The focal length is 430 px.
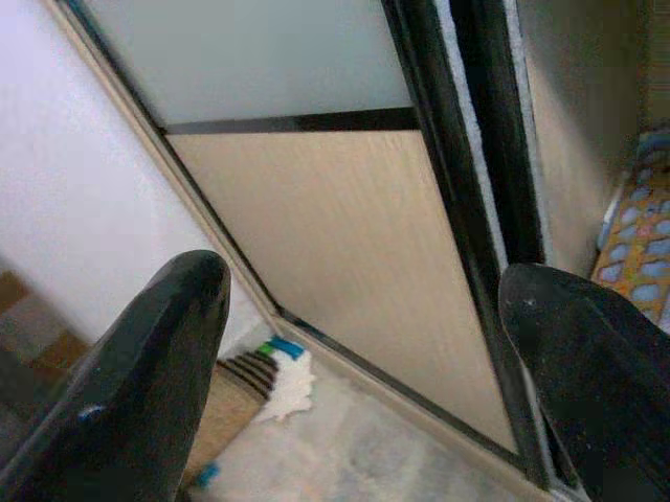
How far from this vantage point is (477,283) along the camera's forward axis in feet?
1.40

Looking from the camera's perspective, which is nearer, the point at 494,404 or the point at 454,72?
the point at 454,72

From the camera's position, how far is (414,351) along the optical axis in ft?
2.20

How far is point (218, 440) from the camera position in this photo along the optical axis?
3.213 ft

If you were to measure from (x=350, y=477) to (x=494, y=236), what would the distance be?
65.9 cm

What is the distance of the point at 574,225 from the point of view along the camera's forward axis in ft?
1.91

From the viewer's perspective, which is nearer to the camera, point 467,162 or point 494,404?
point 467,162

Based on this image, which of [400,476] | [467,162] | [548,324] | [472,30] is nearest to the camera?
[548,324]

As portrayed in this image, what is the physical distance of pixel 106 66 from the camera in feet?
2.78

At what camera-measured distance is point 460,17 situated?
11.41 inches

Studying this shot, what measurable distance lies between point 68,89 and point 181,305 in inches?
40.32

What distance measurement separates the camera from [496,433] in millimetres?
641

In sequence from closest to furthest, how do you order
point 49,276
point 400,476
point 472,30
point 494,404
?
1. point 472,30
2. point 494,404
3. point 400,476
4. point 49,276

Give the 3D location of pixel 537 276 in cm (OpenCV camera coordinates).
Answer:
(4.0, 0.5, 8.5)

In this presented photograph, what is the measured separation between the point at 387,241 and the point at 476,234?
0.445 feet

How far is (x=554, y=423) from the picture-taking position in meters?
0.08

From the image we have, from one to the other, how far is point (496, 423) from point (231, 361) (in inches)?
29.07

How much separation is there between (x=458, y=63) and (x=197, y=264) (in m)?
0.28

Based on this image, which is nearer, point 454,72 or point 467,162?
point 454,72

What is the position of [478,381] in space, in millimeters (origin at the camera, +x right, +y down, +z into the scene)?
(188, 176, 571)

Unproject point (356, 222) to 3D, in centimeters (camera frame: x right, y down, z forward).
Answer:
(2.1, -3.5, 53.0)

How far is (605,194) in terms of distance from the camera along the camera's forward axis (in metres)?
0.63

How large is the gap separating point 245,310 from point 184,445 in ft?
3.73
